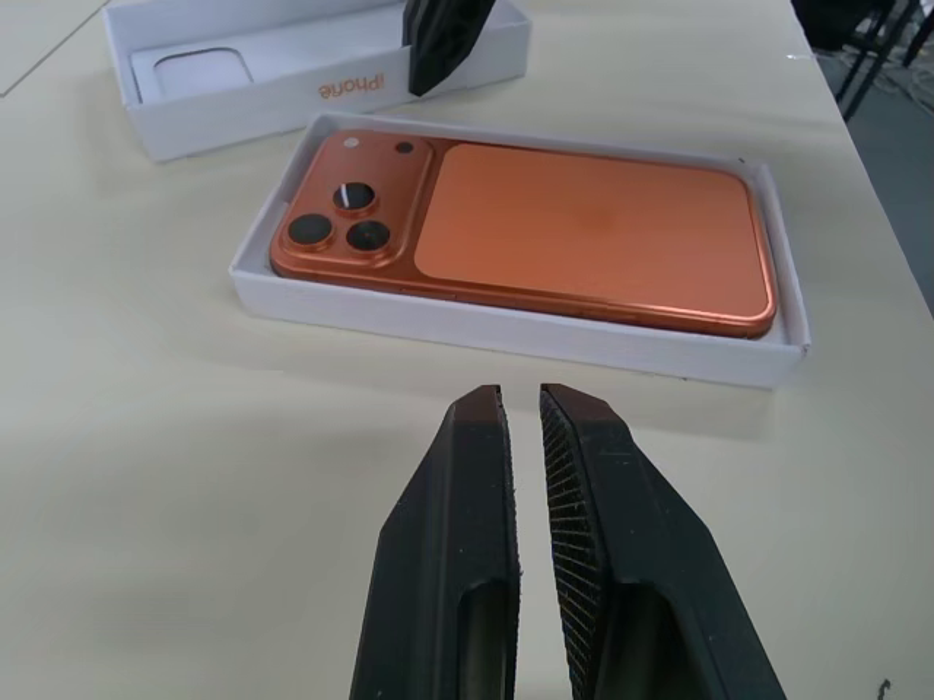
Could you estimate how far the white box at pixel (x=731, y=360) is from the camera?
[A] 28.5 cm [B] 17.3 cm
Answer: B
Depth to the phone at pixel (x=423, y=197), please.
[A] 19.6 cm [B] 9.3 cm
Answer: A
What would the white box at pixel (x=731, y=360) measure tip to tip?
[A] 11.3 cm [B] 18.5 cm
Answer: B
